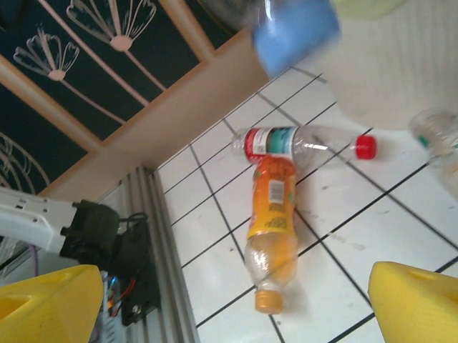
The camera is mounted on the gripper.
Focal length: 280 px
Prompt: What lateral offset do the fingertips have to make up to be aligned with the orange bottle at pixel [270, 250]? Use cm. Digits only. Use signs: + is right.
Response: +4.5

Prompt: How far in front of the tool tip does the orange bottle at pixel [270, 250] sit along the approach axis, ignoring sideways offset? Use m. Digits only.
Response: 0.181

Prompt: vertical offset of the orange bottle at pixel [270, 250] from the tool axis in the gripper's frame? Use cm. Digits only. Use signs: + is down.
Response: +14.8

